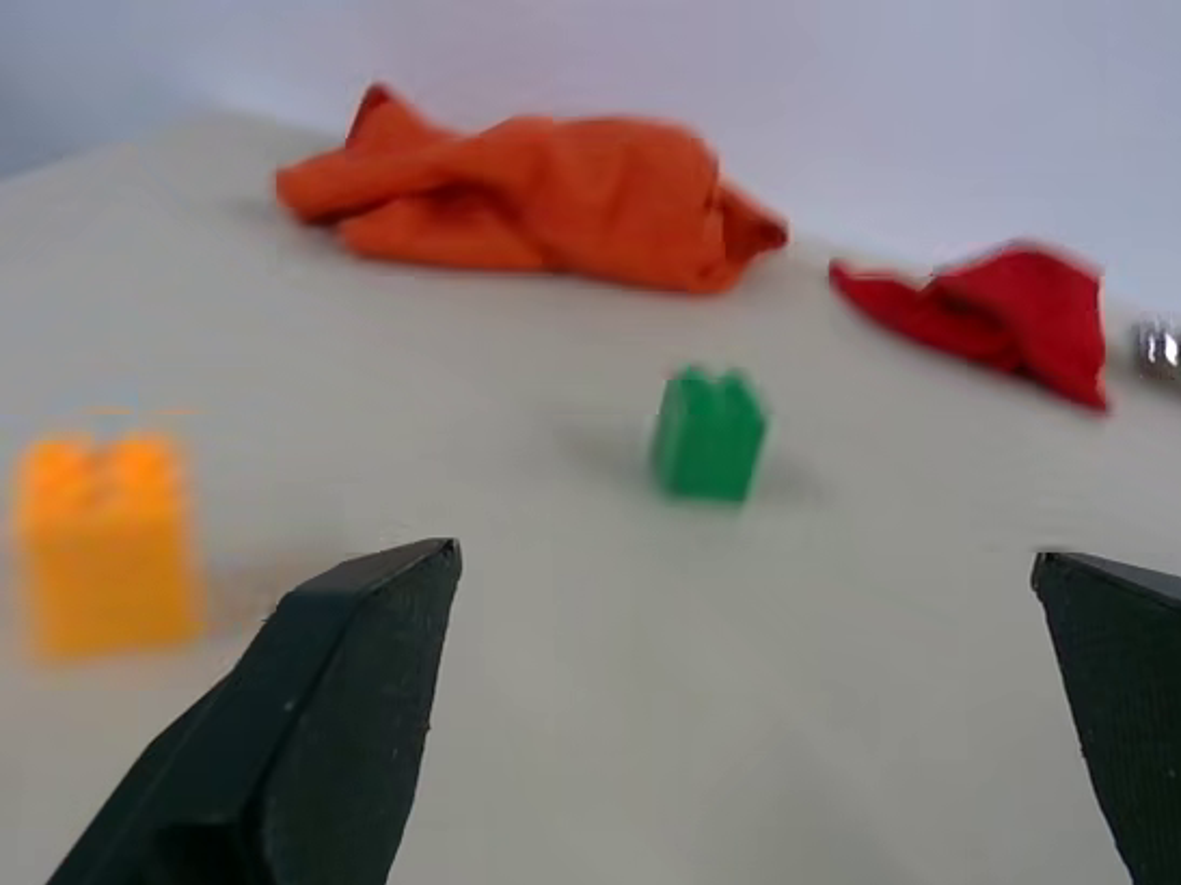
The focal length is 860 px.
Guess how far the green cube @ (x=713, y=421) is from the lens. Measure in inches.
The depth is 11.5 in.

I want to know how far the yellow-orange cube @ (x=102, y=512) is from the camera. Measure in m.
Maybe 0.178 m.

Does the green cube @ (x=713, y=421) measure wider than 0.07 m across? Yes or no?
No

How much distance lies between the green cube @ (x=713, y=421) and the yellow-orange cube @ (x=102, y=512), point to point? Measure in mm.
That's roughly 178 mm.

